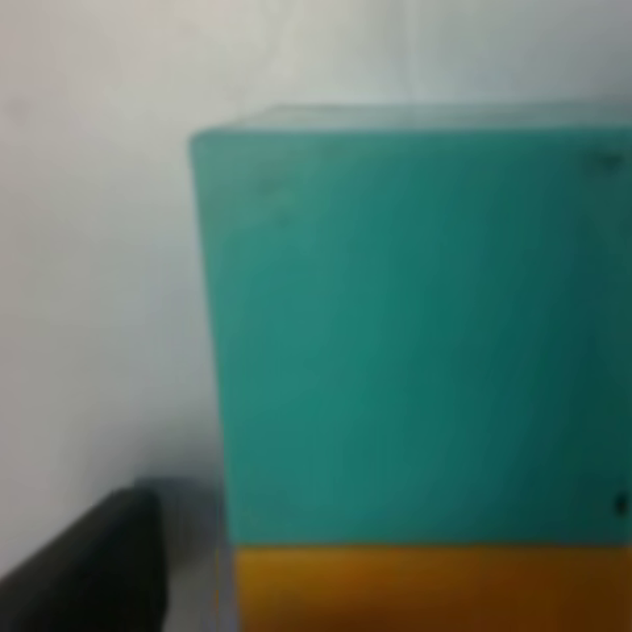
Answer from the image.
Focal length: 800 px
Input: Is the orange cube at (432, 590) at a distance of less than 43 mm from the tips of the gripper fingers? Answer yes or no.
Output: Yes
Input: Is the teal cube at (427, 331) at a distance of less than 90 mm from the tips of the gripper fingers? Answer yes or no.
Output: Yes
